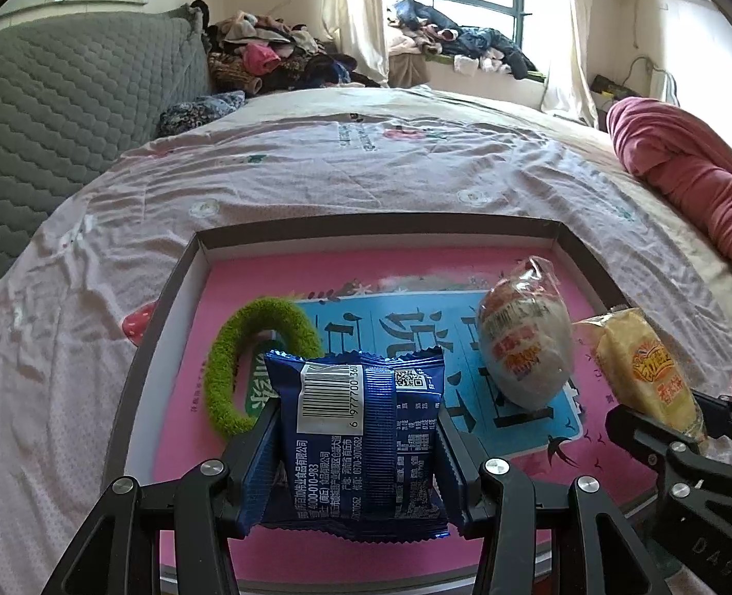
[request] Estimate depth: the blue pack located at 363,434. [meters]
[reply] 0.093 m.
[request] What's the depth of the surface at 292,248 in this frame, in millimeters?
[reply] 227 mm.
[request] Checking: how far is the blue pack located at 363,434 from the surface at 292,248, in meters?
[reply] 0.164 m.
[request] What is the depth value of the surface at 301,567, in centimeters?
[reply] 9.2 cm.
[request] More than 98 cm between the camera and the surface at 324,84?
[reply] Yes.
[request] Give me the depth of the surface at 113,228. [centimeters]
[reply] 27.9 cm.
